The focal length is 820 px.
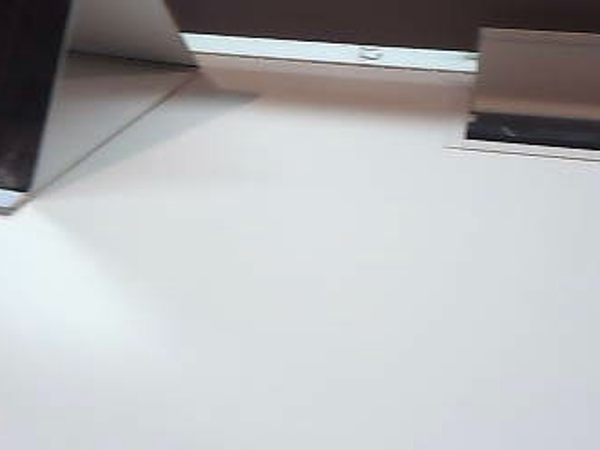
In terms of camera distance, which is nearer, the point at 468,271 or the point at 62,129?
the point at 468,271

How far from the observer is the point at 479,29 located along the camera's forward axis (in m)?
0.679

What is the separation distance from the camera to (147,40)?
697mm

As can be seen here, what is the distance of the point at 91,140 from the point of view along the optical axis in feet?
1.911

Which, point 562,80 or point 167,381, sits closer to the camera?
point 167,381

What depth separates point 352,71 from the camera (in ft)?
2.289

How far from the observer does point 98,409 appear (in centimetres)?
35.0

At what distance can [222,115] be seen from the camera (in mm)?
621

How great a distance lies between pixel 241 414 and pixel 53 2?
308 millimetres

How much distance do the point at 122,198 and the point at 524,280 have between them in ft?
0.803

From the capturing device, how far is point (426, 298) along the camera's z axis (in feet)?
1.361

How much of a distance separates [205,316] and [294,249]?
2.93 inches

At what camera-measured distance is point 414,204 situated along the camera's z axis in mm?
499

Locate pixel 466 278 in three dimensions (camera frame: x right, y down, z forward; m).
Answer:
(0.087, 0.028, 0.430)

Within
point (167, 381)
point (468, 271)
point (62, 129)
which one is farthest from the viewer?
point (62, 129)

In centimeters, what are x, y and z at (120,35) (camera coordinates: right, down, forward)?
(-15.3, -16.1, 69.8)

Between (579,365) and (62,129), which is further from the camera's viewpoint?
(62,129)

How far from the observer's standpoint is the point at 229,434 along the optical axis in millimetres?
338

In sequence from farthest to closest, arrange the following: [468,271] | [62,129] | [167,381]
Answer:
[62,129] > [468,271] > [167,381]

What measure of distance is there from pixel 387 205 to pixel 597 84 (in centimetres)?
23.4

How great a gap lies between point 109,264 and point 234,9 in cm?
36.2

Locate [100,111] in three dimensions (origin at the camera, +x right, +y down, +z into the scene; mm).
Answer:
(-152, -87, 629)

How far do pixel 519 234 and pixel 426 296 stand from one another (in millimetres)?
82
